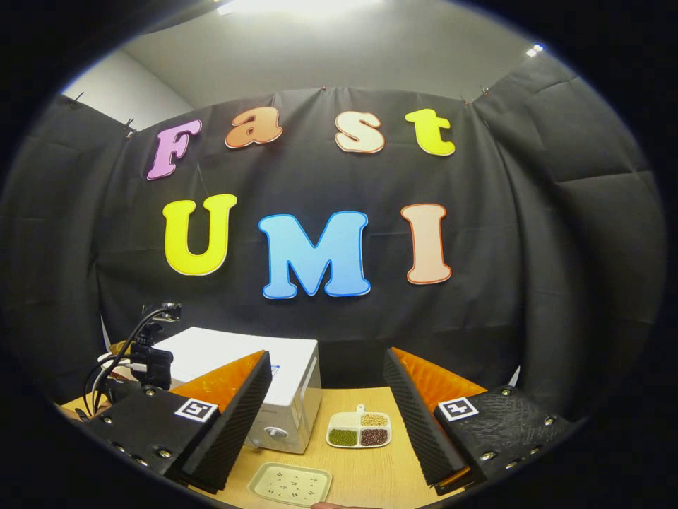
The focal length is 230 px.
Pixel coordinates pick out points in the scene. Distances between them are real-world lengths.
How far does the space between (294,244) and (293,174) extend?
261mm

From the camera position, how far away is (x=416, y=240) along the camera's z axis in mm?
660

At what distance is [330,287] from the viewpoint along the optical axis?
66.0cm

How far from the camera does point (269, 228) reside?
0.665m

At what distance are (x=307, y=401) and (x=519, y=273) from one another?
2.555 feet

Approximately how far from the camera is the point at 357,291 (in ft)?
2.165

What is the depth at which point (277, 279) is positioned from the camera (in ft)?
2.167

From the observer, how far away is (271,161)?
67.4 centimetres

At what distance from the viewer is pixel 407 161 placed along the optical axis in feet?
2.227

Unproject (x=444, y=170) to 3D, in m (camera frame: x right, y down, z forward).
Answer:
(0.370, -0.333, 0.674)

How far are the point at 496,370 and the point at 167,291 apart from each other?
1291mm

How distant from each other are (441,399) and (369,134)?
2.713ft

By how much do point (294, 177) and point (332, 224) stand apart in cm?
21.7

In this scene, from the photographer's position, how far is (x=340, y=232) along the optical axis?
0.666 meters

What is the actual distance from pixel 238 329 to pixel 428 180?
84.0cm

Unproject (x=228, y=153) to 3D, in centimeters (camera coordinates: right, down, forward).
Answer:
(-39.5, -42.2, 67.1)

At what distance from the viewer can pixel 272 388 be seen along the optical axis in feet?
0.991

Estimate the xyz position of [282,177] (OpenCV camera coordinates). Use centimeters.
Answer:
(-17.8, -28.1, 67.3)
